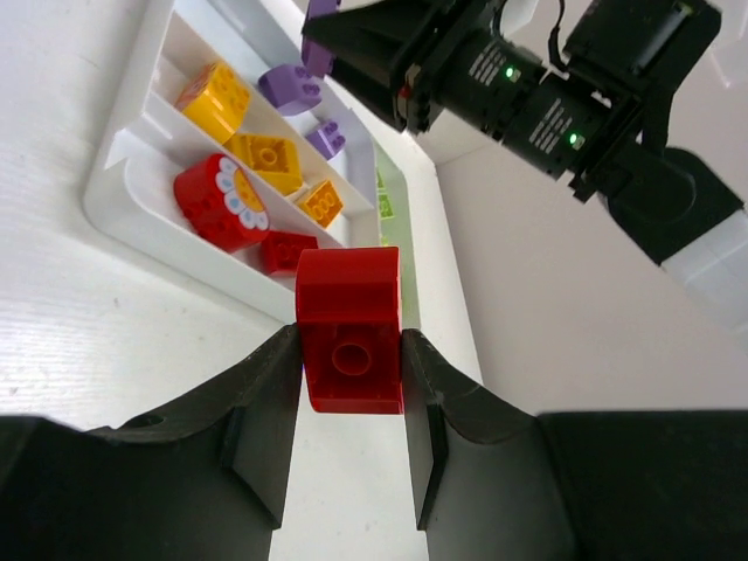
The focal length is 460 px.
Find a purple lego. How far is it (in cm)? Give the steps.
Position in the image: (325, 137)
Edge pixels: (318, 127), (340, 149)
Apparent span = sqrt((340 - 318)**2 + (149 - 127)**2) = 31 px
Actual span ~ 3.2 cm
Depth = focal length * actual span / apparent span = 460 * 3.2 / 31 = 47.5 cm
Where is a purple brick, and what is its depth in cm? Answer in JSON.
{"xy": [318, 59], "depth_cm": 33.6}
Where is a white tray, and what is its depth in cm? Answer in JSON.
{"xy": [149, 143], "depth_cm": 28.5}
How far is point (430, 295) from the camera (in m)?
0.688
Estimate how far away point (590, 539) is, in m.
0.031
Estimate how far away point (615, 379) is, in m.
0.747
